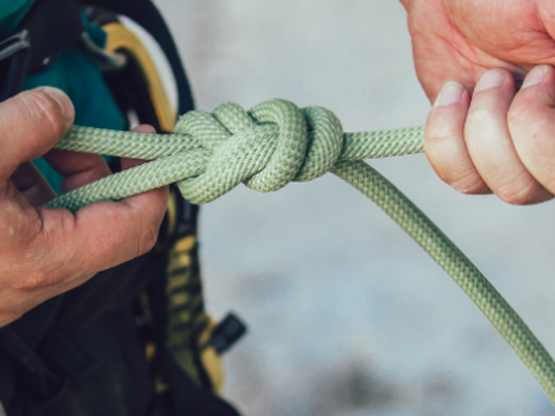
The camera's distance to the figure-eight knot comes out to 74 centimetres.
